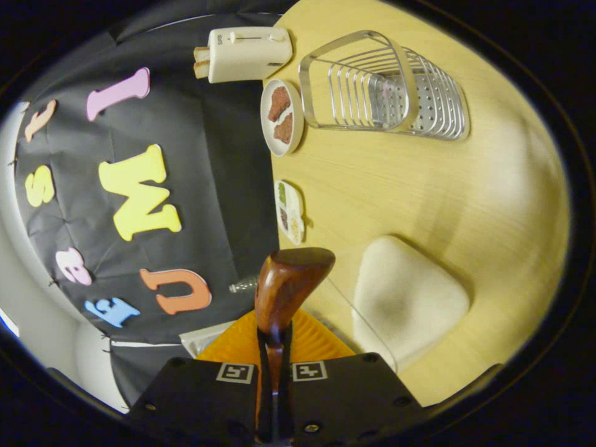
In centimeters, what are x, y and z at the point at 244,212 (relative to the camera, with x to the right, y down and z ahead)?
(-19.2, -4.8, 71.1)

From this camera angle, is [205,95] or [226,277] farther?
[226,277]

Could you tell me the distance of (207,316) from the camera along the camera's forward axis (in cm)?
78.9

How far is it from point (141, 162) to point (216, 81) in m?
0.442

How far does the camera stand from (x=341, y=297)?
1.292 feet

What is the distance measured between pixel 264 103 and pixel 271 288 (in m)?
0.498

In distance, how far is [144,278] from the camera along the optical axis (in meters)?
0.674

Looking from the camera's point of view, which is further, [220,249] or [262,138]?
[220,249]

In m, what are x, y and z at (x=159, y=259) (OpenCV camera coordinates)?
(-0.576, 0.171, 0.682)

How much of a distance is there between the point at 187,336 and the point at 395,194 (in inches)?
22.21

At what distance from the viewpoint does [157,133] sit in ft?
1.620

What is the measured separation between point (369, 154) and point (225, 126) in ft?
1.769

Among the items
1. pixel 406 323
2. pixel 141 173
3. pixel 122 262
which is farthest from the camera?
pixel 122 262

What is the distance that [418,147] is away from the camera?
0.518ft

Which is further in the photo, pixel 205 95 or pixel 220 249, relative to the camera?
pixel 220 249

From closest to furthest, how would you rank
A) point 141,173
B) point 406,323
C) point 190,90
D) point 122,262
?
point 406,323
point 190,90
point 141,173
point 122,262

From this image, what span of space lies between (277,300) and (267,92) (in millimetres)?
486

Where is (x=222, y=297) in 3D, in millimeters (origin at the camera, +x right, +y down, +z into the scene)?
(-332, 379, 802)

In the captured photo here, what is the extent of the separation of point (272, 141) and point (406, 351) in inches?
21.32

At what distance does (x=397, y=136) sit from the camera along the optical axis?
6.90 inches

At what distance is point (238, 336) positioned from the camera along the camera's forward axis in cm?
9.3

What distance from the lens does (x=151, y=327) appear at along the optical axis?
681 millimetres

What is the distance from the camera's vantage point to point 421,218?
18.3 cm
